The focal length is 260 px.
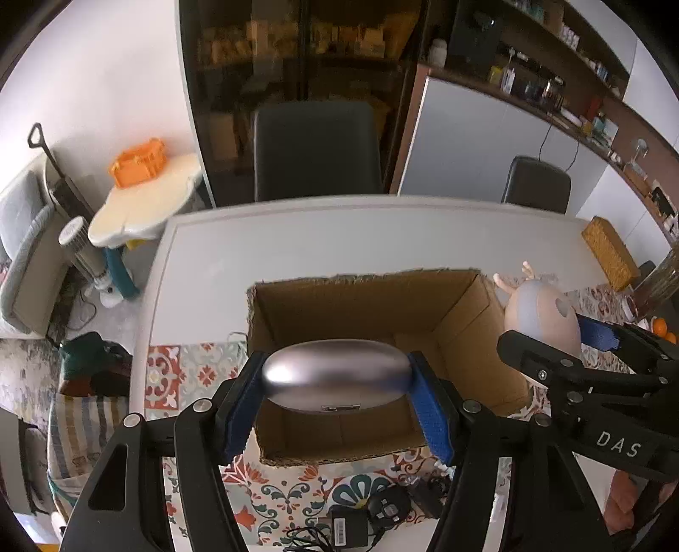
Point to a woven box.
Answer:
(609,250)

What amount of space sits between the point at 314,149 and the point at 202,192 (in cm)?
69.5

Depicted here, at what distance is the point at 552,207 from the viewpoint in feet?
2.093

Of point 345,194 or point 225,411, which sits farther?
point 345,194

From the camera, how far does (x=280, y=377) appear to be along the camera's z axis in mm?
94

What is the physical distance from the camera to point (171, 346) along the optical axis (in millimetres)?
330

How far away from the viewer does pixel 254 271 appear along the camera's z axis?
16.39 inches

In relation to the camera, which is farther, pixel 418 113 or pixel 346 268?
pixel 418 113

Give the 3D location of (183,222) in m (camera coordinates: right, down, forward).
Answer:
(-0.324, -0.141, 0.473)

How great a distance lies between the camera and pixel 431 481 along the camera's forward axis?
24.0 cm

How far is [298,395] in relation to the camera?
0.093 meters

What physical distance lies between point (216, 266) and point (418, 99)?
89.2 centimetres

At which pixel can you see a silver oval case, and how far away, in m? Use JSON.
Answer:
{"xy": [337, 375], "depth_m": 0.093}

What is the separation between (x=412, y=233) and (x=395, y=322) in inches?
9.88

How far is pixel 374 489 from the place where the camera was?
0.817ft

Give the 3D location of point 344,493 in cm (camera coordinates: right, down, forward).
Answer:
(1.0, 24.8, 24.5)

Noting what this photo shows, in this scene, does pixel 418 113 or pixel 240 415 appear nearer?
pixel 240 415

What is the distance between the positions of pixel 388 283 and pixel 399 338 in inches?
5.20

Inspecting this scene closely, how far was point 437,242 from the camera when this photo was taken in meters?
0.483
